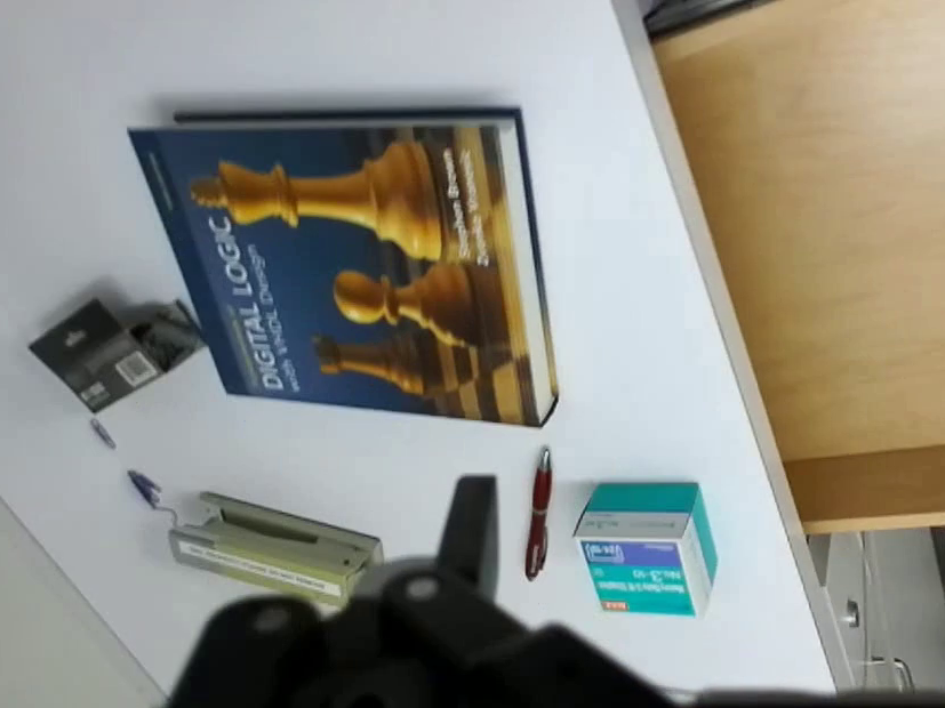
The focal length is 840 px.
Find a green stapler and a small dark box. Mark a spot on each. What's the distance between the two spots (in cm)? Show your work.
Green stapler: at (278, 555), depth: about 69.1 cm
Small dark box: at (99, 354), depth: about 63.4 cm
Offset in the image plane: about 19.9 cm
Depth offset = 69.1 - 63.4 = 5.7 cm
Distance = sqrt(offset in the image plane^2 + depth offset^2) = sqrt(19.9^2 + 5.7^2) = 20.7 cm
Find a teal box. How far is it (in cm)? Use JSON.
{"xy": [643, 547], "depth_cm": 53.7}
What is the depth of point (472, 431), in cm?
60.8
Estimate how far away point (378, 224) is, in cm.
49.1
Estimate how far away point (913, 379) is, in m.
0.64
